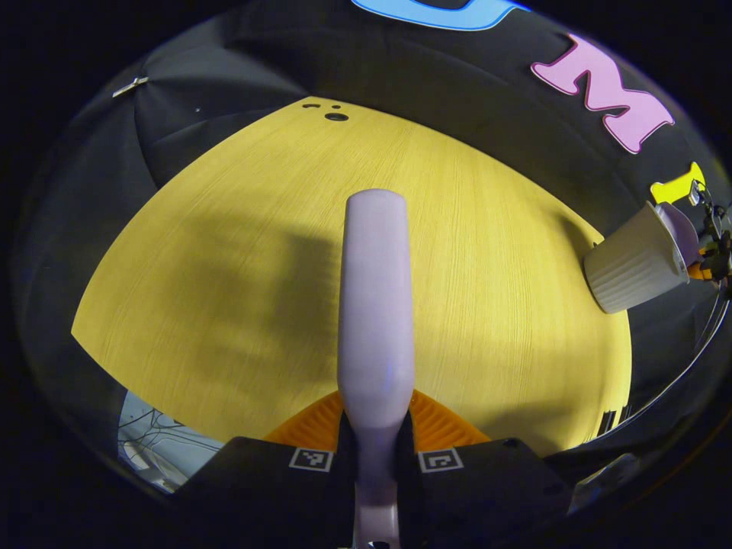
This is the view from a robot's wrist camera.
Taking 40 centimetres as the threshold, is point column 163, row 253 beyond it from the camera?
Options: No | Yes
No
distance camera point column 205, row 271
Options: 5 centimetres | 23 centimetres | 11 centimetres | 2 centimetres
23 centimetres
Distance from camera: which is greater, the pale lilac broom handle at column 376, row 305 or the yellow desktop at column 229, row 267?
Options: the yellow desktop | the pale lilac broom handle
the yellow desktop
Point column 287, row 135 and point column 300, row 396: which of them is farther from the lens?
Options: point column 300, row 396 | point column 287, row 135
point column 287, row 135
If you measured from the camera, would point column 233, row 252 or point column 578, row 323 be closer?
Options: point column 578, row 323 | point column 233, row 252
point column 233, row 252
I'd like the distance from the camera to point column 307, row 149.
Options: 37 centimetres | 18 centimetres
37 centimetres
